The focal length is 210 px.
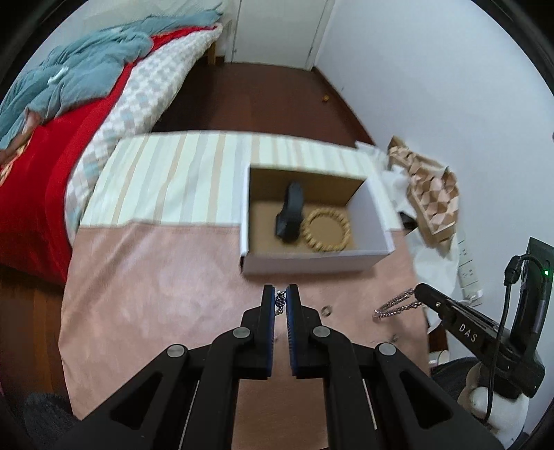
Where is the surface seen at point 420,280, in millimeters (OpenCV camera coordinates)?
(487, 157, 597)

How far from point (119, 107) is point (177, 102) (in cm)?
96.4

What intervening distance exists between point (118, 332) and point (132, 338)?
2.1 centimetres

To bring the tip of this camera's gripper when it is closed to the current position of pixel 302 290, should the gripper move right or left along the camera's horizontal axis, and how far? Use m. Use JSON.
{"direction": "right", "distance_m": 0.030}

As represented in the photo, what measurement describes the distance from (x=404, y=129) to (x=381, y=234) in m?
0.95

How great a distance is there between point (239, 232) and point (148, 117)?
15.46 inches

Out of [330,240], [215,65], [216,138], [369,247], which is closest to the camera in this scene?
[369,247]

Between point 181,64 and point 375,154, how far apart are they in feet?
2.89

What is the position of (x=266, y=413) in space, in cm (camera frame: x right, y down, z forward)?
(-1.3, 20.3, 17.7)

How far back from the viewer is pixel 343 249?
294 mm

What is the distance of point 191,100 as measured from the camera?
1098 millimetres

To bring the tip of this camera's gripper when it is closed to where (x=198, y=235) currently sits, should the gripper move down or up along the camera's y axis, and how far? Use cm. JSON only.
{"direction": "up", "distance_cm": 3.4}

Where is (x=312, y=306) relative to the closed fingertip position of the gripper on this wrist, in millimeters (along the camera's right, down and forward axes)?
(42, 53, 119)

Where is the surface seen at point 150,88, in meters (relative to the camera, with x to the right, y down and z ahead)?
(-0.352, -0.402, 0.396)

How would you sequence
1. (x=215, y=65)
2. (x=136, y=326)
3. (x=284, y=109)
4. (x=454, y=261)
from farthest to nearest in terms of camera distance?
1. (x=215, y=65)
2. (x=284, y=109)
3. (x=454, y=261)
4. (x=136, y=326)

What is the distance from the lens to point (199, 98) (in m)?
1.13

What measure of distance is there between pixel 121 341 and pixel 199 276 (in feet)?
0.45

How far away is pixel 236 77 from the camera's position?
1.37m

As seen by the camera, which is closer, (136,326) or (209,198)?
(136,326)

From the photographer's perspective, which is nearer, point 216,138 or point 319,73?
point 216,138

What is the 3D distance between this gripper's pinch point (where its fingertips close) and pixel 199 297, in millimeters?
139

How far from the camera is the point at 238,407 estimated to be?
17.5 cm

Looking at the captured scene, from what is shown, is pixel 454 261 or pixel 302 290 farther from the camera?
pixel 454 261

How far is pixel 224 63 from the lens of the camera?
4.973 feet

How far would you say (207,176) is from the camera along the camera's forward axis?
306mm

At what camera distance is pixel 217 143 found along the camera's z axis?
1.127ft

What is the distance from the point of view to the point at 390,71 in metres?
0.81
